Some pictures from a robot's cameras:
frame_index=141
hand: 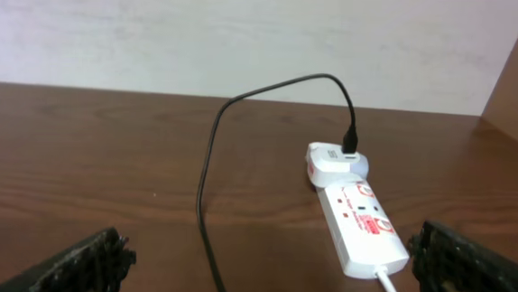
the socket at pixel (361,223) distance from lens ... 0.303 metres
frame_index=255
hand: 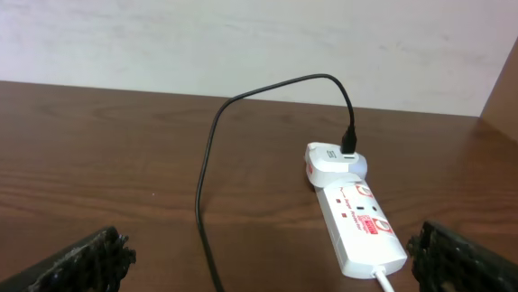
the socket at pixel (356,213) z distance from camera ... 0.317 metres
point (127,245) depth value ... 0.282 metres
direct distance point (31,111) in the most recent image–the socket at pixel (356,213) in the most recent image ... 0.527 metres
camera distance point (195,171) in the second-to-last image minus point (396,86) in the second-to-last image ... -0.241 metres
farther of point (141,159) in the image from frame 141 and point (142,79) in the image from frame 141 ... point (142,79) in the image from frame 141
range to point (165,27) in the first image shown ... 0.543 metres
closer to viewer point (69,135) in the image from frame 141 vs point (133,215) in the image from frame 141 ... point (133,215) in the image from frame 141
